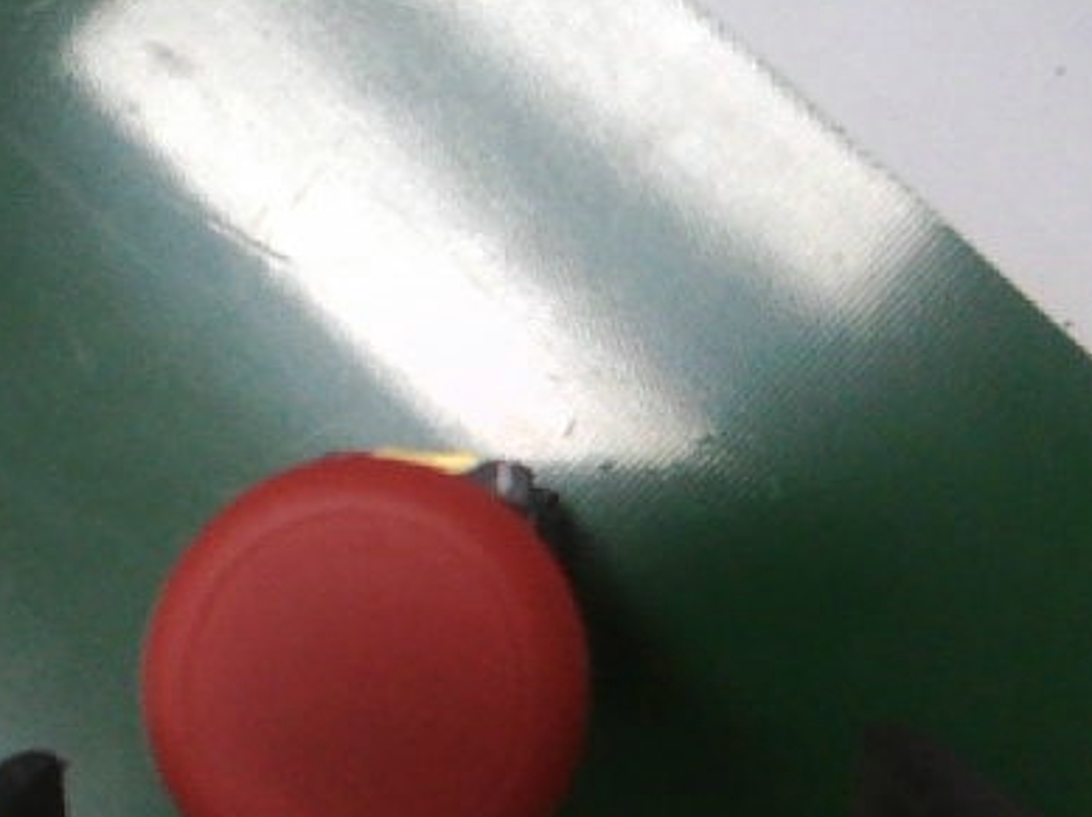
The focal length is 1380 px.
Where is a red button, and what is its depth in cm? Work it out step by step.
Position in the image: (363, 658)
Edge pixels: (144, 686), (585, 686)
Size in pixels = 585 - 144 = 441 px
Actual size ~ 3.9 cm
Depth = focal length * actual size / size in pixels = 1380 * 3.9 / 441 = 12.2 cm
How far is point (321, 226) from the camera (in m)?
0.191
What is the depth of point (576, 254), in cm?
18.7
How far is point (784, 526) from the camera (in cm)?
18.3
